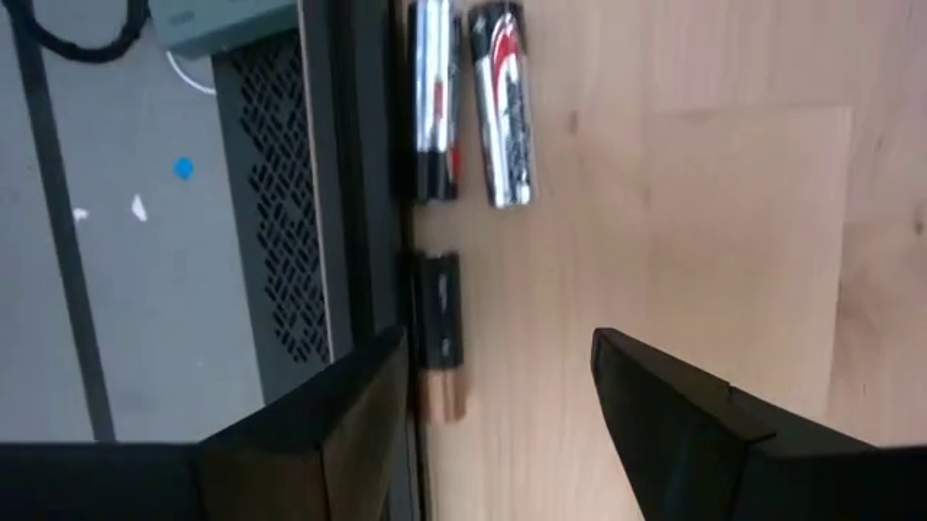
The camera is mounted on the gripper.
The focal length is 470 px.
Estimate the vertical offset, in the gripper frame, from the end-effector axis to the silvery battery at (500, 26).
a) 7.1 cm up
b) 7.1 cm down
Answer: a)
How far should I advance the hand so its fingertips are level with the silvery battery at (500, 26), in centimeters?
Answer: 2.6 cm
